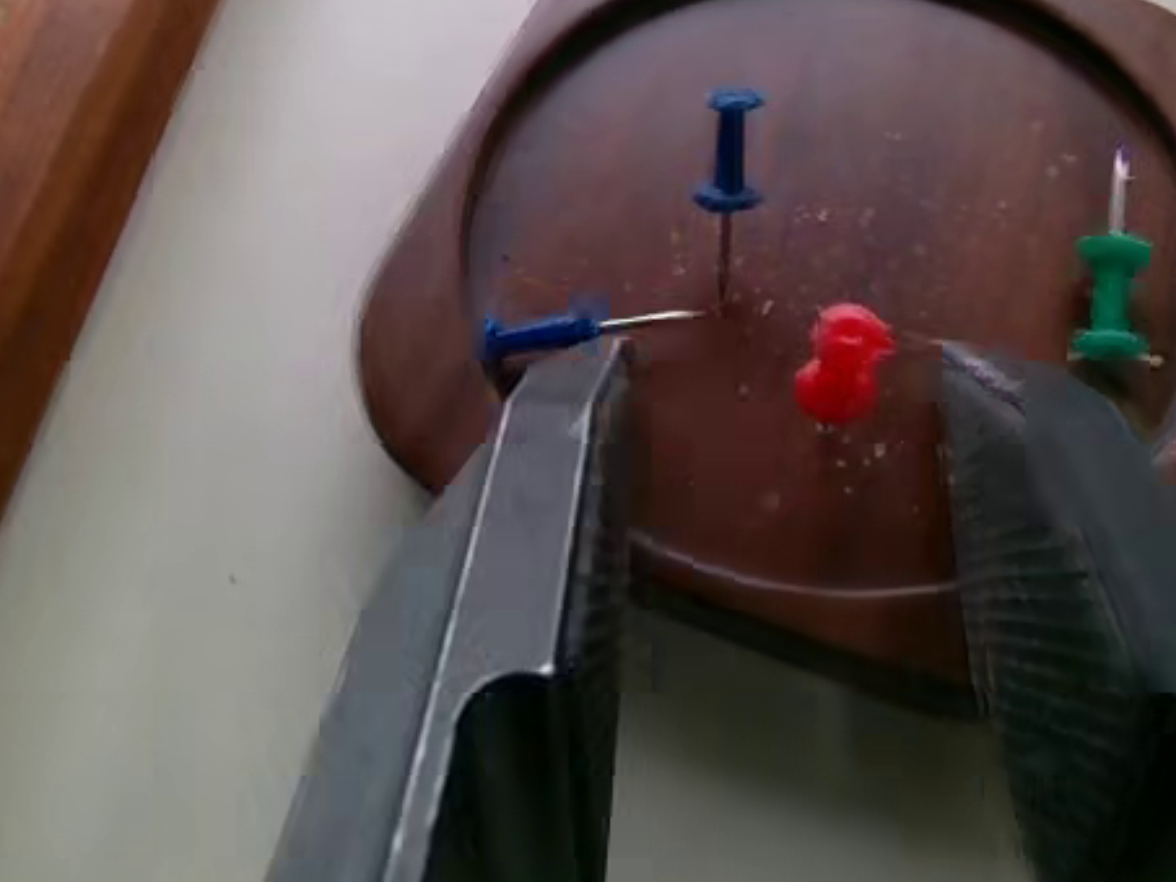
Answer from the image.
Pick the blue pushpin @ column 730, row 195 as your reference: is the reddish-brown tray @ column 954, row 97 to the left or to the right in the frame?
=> right
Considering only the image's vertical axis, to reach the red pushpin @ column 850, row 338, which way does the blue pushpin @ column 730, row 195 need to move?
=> down
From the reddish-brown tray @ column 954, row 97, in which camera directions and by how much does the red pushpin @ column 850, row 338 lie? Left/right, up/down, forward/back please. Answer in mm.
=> left: 19, down: 31, back: 25
